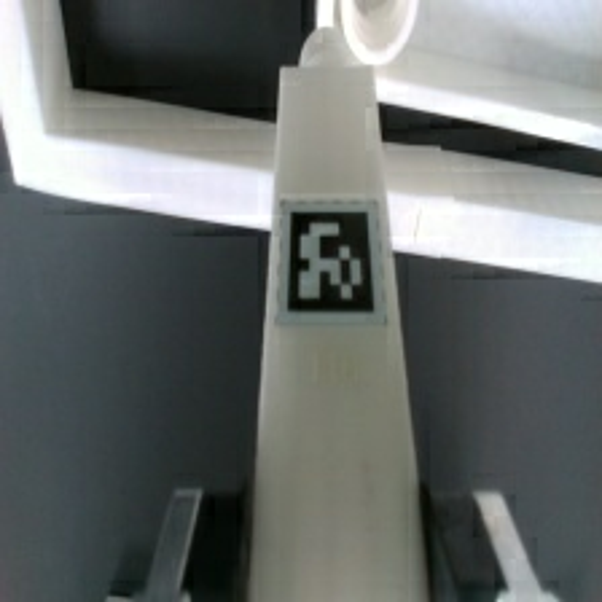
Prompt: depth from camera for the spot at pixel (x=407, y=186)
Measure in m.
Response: About 0.219 metres from the camera.

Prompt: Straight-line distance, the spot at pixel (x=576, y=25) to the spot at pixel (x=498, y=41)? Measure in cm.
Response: Approximately 3.8 centimetres.

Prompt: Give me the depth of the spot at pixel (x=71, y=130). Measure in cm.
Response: That's 21.2 centimetres.

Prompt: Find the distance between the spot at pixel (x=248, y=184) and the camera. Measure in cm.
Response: Roughly 21.5 centimetres.

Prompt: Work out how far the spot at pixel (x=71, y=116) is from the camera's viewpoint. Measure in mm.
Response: That's 217 millimetres.

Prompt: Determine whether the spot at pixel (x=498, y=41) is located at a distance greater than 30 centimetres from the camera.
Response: Nope.

